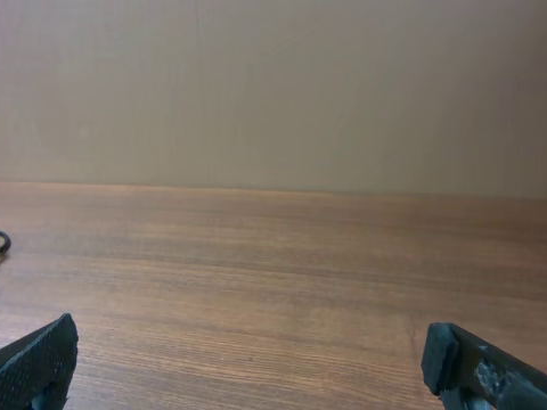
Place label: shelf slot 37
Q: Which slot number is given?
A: The slot number given is 37.
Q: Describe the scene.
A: A brown wood-grain surface stretches across the view, with a plain greyish-beige upright surface behind it. Two dark gripper fingers show at the lower corners, and a small part of a black curved object is visible at the left edge.
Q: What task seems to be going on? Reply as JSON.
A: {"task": "unclear", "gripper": "open", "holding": null}
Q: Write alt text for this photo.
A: An open dark gripper over a mostly empty wood-grain surface with a plain backdrop.
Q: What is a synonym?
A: A synonym is a word that means the same or nearly the same as another word.
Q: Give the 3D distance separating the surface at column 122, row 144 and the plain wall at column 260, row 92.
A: 10.7 inches
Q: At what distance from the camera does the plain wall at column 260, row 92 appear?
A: 23.1 inches
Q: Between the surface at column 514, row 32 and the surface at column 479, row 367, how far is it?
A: 22.7 inches
